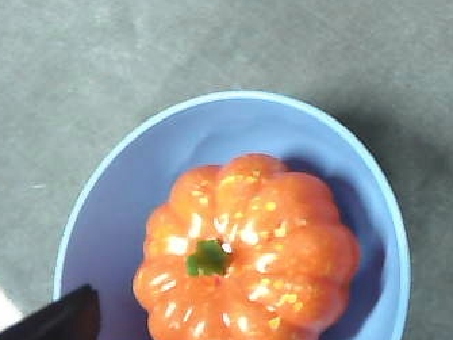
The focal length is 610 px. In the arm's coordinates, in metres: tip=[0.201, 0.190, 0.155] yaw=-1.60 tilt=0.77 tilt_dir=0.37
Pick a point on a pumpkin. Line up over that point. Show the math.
Pumpkin: at (245, 264)
Going straight down, the gripper lands at: (400, 326)
Error right in the image ≈ -0.052 m
Error up in the image ≈ 0.021 m
Image right, in the arm's axes = (cos(yaw), sin(yaw)) = (cos(-1.60), sin(-1.60)) = (-0.029, -1.000)
Image up, in the arm's axes = (-sin(yaw), cos(yaw)) = (1.000, -0.029)
Move = error right * image right + error up * image up = -0.052 * (-0.029, -1.000) + 0.021 * (1.000, -0.029) = (0.023, 0.051) m
Goal = tip + move = (0.201, 0.190) + (0.023, 0.051) = (0.224, 0.241) m
Distance to move = sqrt(0.023^2 + 0.051^2) = 0.056 m
Already lined up (within 0.02 m)? 0.056 >= 0.02, so no
